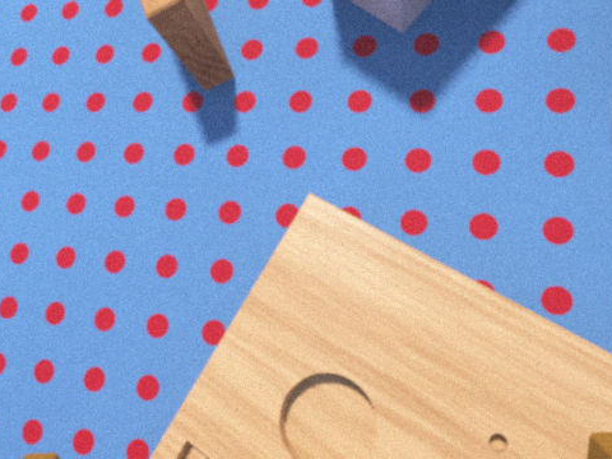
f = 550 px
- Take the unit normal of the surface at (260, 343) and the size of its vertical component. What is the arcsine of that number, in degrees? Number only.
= 90
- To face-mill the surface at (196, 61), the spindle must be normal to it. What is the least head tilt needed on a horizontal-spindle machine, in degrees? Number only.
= 0
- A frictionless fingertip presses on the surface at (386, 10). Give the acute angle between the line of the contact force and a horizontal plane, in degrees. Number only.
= 0
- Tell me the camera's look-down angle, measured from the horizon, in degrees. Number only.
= 73
